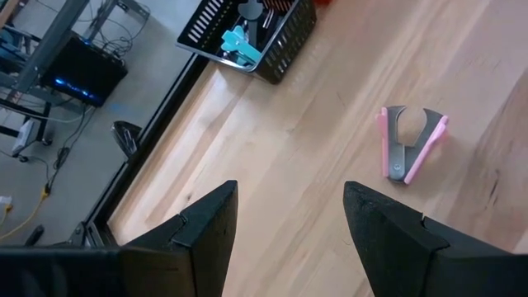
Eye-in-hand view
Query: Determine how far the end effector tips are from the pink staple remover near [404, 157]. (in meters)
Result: 0.128m
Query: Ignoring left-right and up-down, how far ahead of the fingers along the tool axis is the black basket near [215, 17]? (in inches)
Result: 11.7in
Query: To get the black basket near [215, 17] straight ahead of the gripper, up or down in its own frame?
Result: Up
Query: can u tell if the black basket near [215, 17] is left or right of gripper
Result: Left
